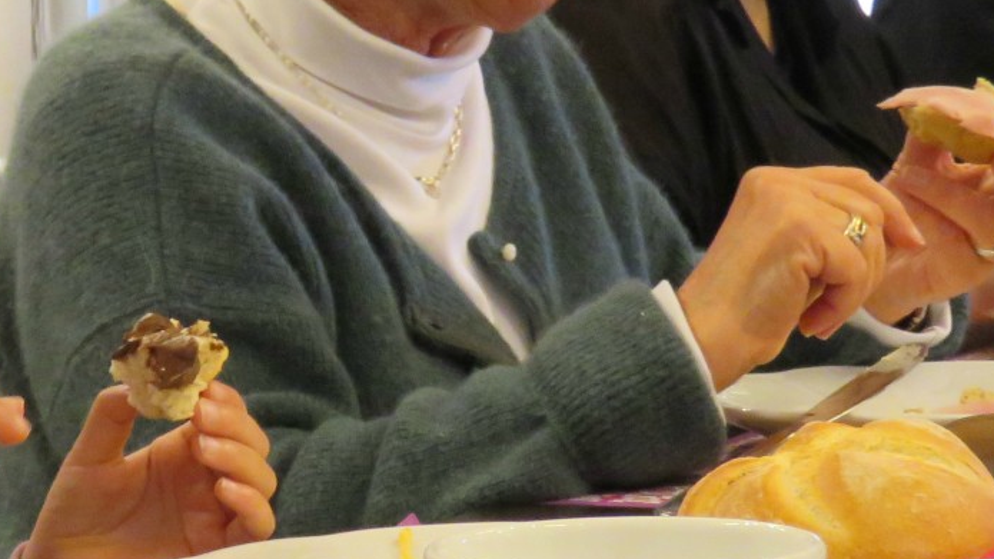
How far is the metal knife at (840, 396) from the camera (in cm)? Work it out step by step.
Opposite edges: (756, 457), (929, 342)
Physical span across the line of sight ≈ 13.3 cm
Span in the image = sqrt((929 - 756)^2 + (457 - 342)^2) = 208 px
Focal length ≈ 2650 px
Distance = focal length * physical span / span in the image = 2650 * 13.3 / 208 = 169.4 cm
